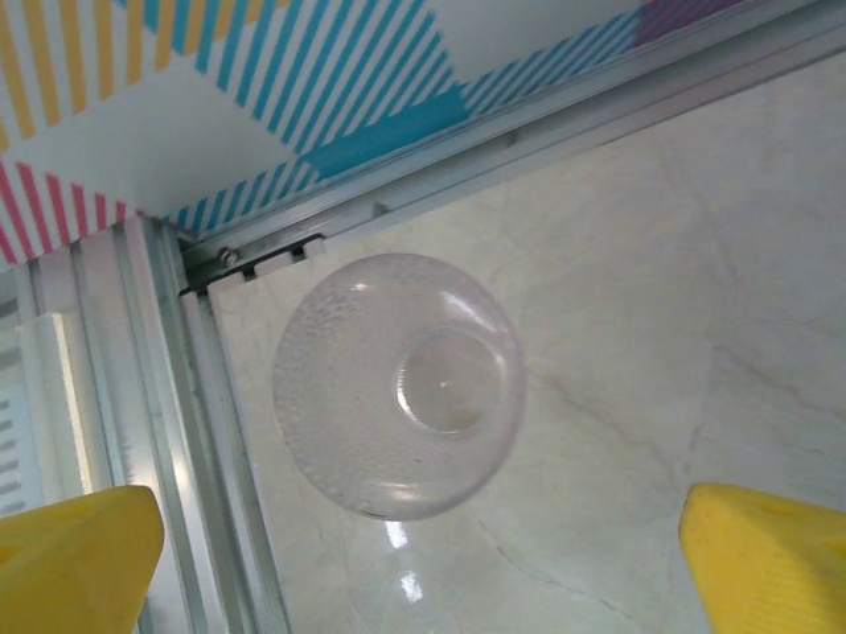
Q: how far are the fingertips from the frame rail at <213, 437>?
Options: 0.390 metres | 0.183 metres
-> 0.183 metres
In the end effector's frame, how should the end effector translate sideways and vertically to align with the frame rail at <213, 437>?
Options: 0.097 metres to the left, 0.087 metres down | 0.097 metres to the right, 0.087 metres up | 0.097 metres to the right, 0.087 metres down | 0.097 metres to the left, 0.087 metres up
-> 0.097 metres to the left, 0.087 metres down
